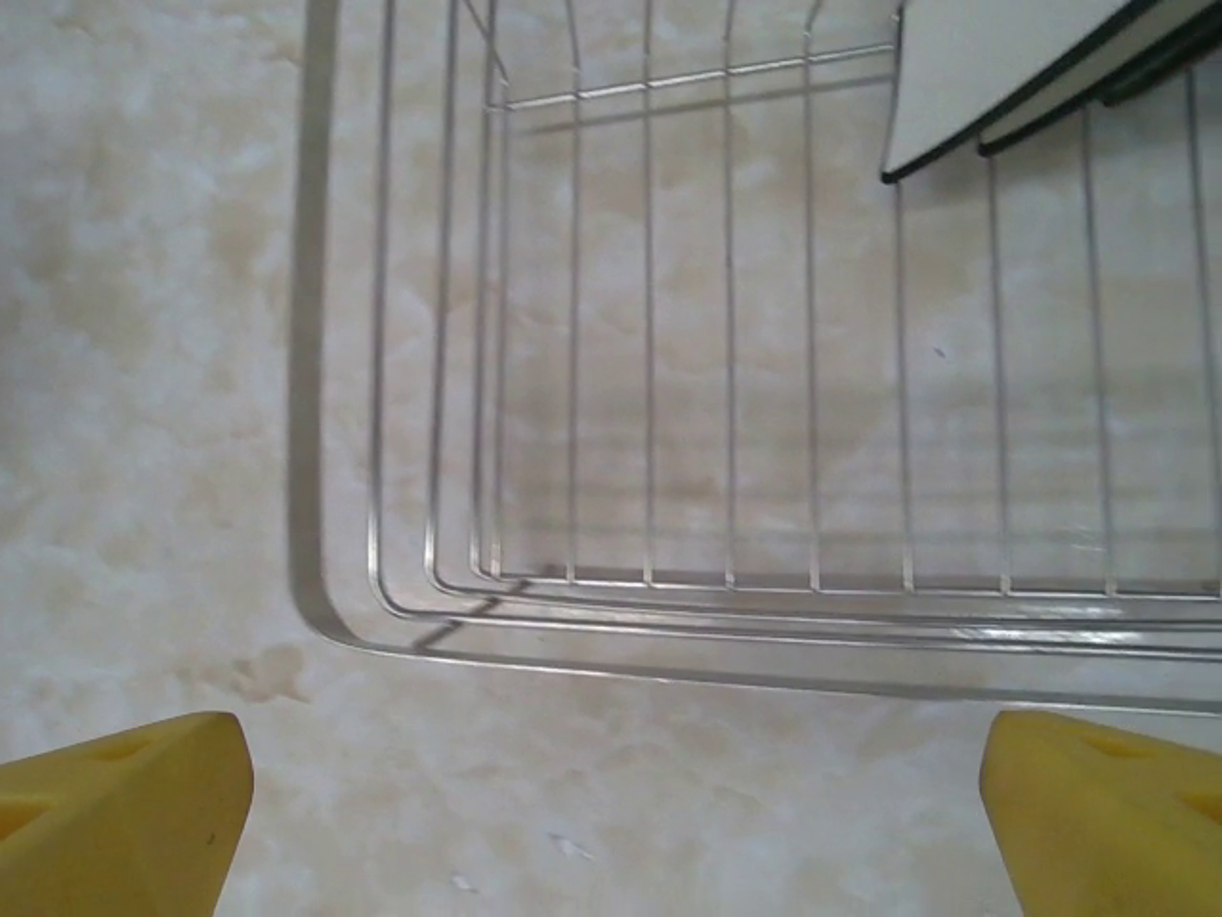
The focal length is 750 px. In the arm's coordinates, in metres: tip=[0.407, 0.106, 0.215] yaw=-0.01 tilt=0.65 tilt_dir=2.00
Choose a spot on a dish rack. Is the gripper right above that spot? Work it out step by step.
Dish rack: at (732, 411)
Spot straight below the gripper: (774, 626)
Error right in the picture: about -0.014 m
Error up in the picture: about 0.083 m
Picture right, in the arm's axes = (cos(yaw), sin(yaw)) = (cos(-0.01), sin(-0.01)) = (1.000, -0.010)
Picture up, in the arm's axes = (-sin(yaw), cos(yaw)) = (0.010, 1.000)
Move = error right * picture right + error up * picture up = -0.014 * (1.000, -0.010) + 0.083 * (0.010, 1.000) = (-0.013, 0.083) m
Goal = tip + move = (0.407, 0.106) + (-0.013, 0.083) = (0.394, 0.189) m
Distance to move = sqrt((-0.013)^2 + 0.083^2) = 0.084 m
Lined up (within 0.02 m)? 0.084 >= 0.02, so no
